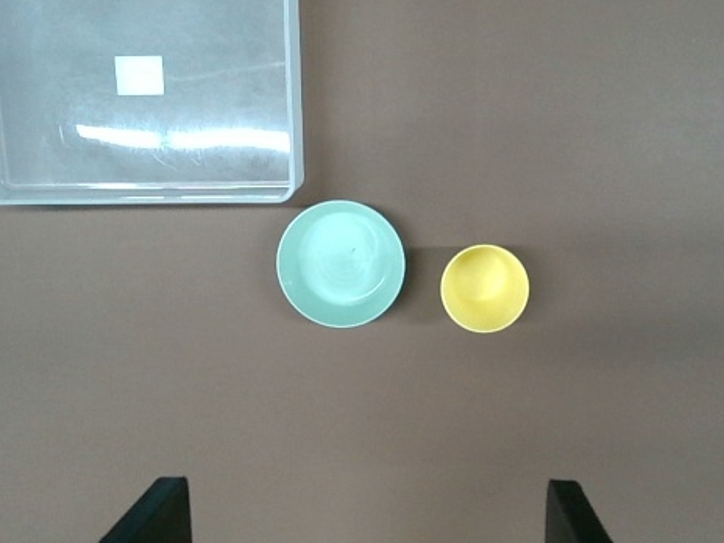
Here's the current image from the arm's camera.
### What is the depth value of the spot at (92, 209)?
24.5 inches.

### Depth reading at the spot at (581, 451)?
24.3 inches.

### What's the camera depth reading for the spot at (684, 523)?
24.4 inches.

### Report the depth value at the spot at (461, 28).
22.3 inches.

